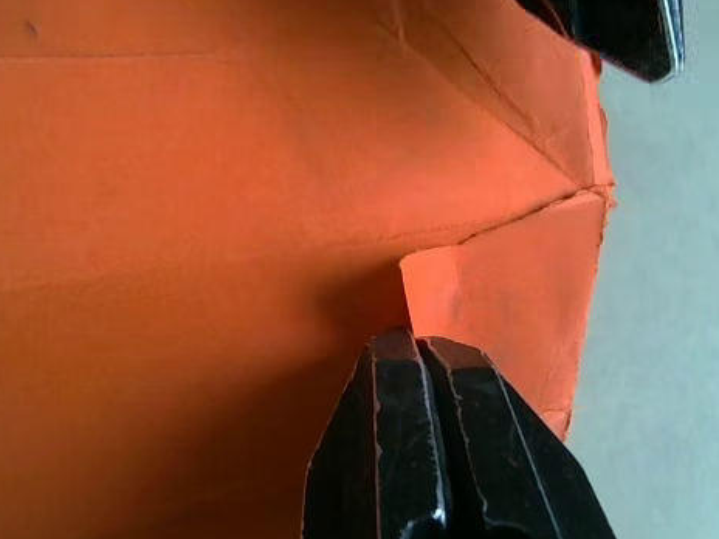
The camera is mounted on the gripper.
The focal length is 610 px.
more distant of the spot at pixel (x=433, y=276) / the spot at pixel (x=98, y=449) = spot at pixel (x=433, y=276)
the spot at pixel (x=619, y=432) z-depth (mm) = 118
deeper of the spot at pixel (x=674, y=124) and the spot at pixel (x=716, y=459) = spot at pixel (x=674, y=124)
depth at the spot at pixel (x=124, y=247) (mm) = 97
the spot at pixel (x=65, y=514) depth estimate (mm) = 82
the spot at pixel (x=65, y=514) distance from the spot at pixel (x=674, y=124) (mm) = 179
